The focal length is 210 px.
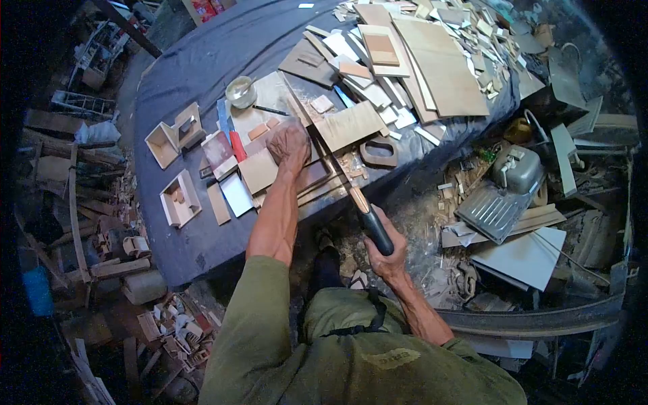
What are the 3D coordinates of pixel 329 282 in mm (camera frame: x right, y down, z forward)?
(-9, 420, 1019)

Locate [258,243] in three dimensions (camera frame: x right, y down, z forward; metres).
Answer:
(-0.107, 0.064, 0.289)

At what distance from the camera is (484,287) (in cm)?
108.7

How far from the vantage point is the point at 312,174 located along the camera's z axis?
0.493 metres

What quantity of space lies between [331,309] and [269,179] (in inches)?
14.31

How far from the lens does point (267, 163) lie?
0.475 meters

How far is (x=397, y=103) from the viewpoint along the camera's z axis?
1.714ft

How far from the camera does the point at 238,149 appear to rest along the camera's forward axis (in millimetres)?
504

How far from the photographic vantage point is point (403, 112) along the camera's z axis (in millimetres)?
551

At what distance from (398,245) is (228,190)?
450 mm

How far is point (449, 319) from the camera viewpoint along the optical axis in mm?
1021

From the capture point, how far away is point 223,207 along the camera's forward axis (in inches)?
20.38

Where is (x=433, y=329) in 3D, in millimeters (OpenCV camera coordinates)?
(196, 248, 306)

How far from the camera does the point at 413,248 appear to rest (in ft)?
4.165

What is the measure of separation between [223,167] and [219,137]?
9.8 cm

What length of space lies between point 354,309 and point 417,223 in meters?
0.969

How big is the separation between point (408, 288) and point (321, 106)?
513mm

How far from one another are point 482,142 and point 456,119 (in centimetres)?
110.4
